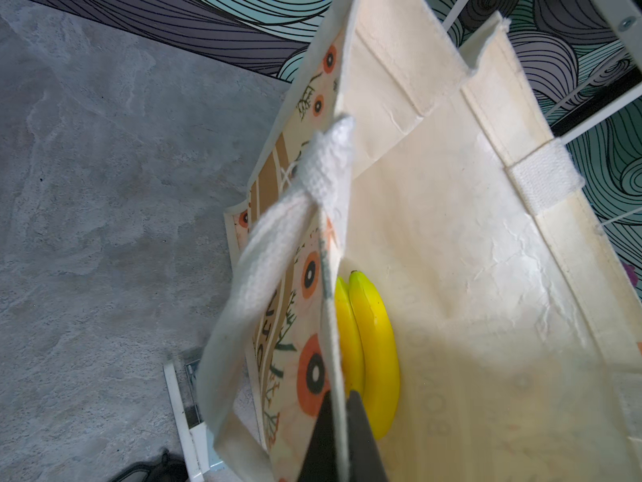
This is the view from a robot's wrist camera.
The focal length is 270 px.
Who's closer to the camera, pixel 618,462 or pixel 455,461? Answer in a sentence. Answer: Between pixel 618,462 and pixel 455,461, the one more in the foreground is pixel 618,462.
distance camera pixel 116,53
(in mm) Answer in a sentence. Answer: From the viewpoint of this photo, pixel 116,53 is 404 millimeters away.
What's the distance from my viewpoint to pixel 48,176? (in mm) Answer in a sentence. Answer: Pixel 48,176 lies at roughly 315 millimeters from the camera.
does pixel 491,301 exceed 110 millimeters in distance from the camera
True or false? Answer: true
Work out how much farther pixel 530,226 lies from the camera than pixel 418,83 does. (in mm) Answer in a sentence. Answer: Seen from the camera, pixel 530,226 lies further off than pixel 418,83 by about 41 millimeters.
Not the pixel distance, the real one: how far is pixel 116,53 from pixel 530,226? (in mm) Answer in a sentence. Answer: Going straight from pixel 116,53 to pixel 530,226 covers 544 millimeters.
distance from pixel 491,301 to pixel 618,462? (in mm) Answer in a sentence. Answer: distance from pixel 491,301 to pixel 618,462 is roughly 120 millimeters
